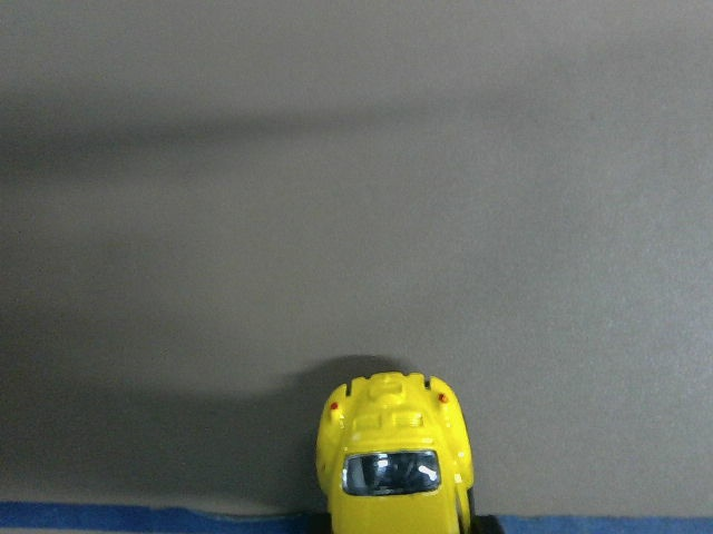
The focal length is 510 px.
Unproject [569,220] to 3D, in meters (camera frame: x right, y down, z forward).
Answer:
(0.071, -0.015, 0.172)

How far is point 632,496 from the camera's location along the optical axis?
6.77 inches

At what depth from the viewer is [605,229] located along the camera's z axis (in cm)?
17.1

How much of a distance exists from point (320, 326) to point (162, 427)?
0.068 metres

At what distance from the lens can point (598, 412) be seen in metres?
0.172

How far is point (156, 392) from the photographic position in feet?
0.604

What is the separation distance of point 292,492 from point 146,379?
6.5 centimetres

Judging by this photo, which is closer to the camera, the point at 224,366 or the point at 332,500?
the point at 332,500

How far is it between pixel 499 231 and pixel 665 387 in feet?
0.247

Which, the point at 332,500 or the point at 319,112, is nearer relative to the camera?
the point at 332,500

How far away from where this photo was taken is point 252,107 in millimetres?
180

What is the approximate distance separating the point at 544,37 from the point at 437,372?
11.8 cm

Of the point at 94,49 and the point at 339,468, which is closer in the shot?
the point at 339,468

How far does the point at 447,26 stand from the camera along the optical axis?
0.174m

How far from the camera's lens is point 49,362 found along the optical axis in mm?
187

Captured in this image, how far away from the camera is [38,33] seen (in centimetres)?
18.5

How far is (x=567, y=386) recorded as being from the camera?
6.81 inches

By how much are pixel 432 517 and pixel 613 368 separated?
85 mm

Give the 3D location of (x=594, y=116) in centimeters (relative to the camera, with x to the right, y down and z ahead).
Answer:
(7.9, -5.0, 17.1)

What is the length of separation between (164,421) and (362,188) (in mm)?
109

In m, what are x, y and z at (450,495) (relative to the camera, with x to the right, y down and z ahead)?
(0.024, 0.059, 0.131)
